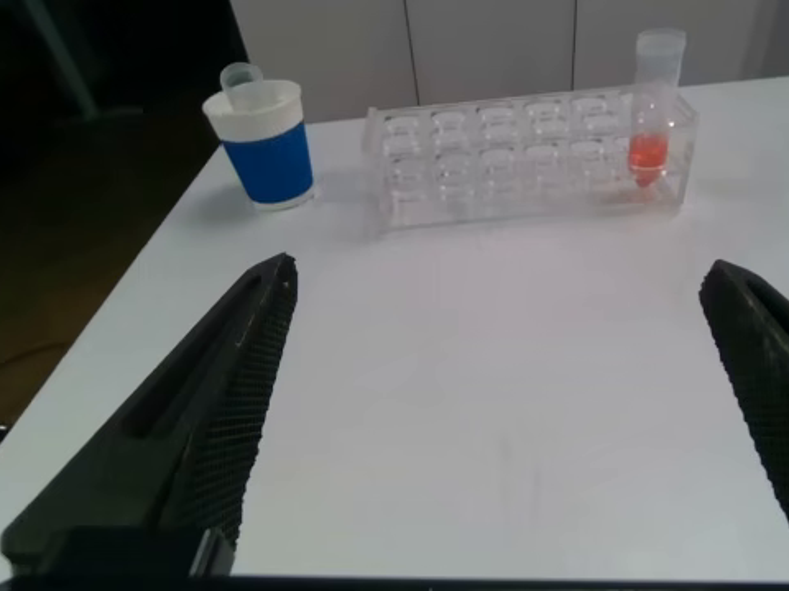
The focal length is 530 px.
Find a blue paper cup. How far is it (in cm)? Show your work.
Location: (263, 132)
Endpoints: (225, 151), (306, 139)
Size in the image = √((306 − 225)² + (151 − 139)²) = 82 px
Physical size ≈ 6.6 cm
Distance from the camera = focal length × physical size / size in the image = 530 × 6.6 / 82 = 42.7 cm
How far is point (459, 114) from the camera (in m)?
0.414
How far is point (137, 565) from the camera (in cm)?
5.8
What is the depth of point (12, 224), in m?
2.157
